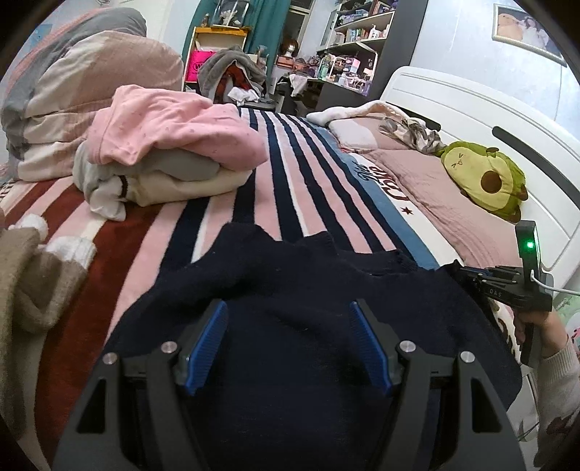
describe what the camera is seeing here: A bedroom with a striped blanket on a bed, a dark garment spread out in front, piles of clothes on the left, a green plush near the white headboard, and a hand holding a gripper device on the right.
If I'm looking through this camera, how far away is the striped blanket at <276, 174>? (in centimeters) No need to be exact. Just the number. 46
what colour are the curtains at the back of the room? teal green
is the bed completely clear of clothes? No, there are clothes lying on it.
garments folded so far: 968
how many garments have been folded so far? 968 garments have been folded so far.
